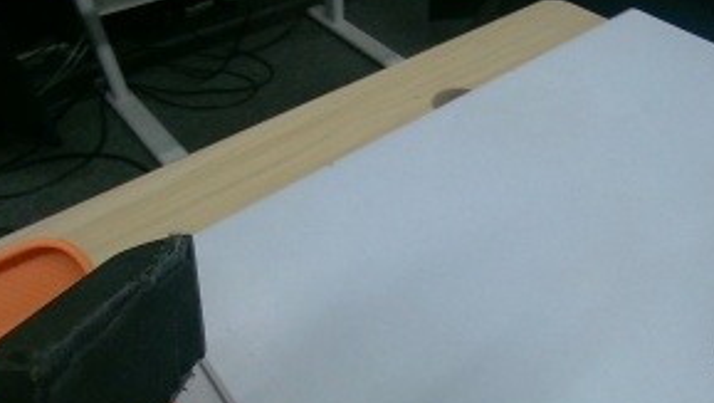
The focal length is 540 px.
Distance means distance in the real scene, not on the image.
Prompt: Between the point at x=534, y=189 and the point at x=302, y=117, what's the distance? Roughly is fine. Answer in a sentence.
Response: Measured in 3D, the distance from the point at x=534, y=189 to the point at x=302, y=117 is 20 centimeters.

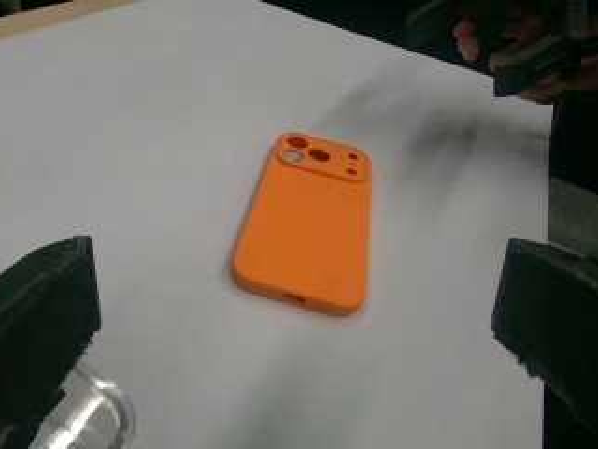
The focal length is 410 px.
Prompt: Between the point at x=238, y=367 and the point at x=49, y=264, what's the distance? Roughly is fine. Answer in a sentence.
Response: Measured in 3D, the distance from the point at x=238, y=367 to the point at x=49, y=264 is 13 centimeters.

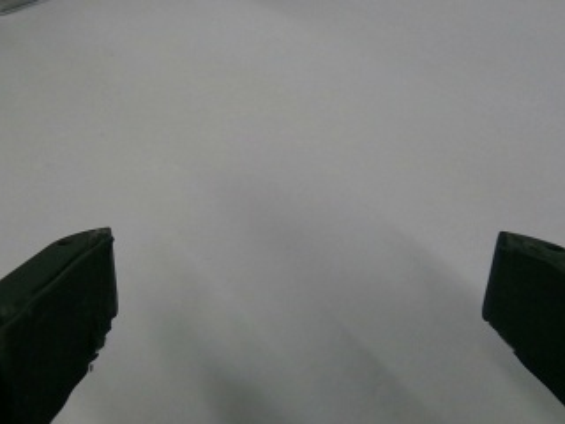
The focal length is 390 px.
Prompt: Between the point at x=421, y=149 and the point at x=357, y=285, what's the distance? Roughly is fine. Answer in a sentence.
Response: Measured in 3D, the distance from the point at x=421, y=149 to the point at x=357, y=285 is 8 centimeters.

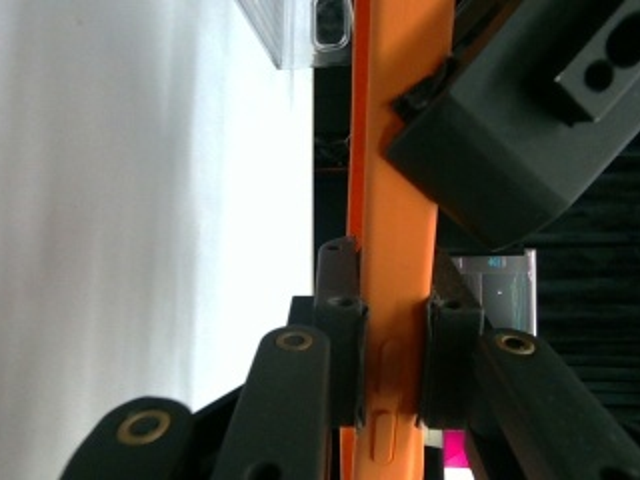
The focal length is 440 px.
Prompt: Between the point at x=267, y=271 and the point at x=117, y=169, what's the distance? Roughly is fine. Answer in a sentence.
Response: Measured in 3D, the distance from the point at x=267, y=271 to the point at x=117, y=169 is 17 centimeters.

